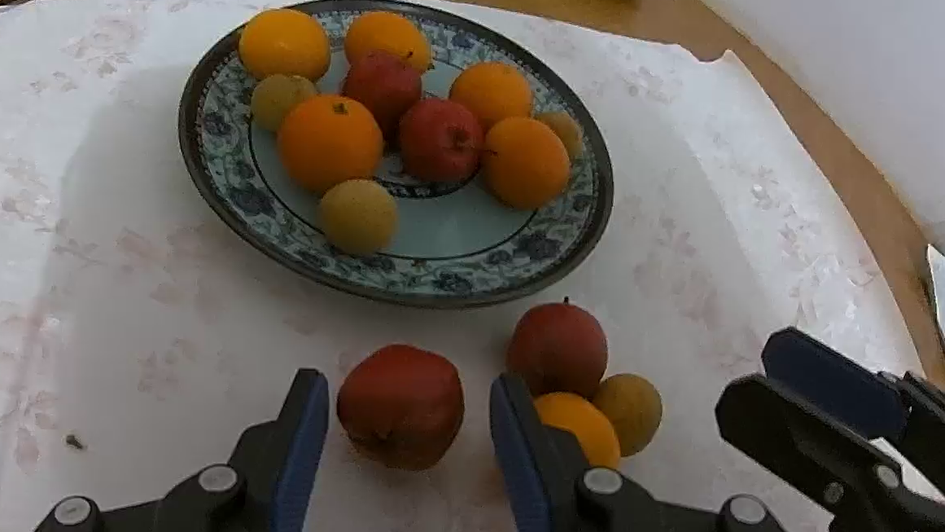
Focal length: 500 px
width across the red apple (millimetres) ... 32
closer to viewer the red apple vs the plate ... red apple
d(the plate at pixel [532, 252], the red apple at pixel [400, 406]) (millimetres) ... 83
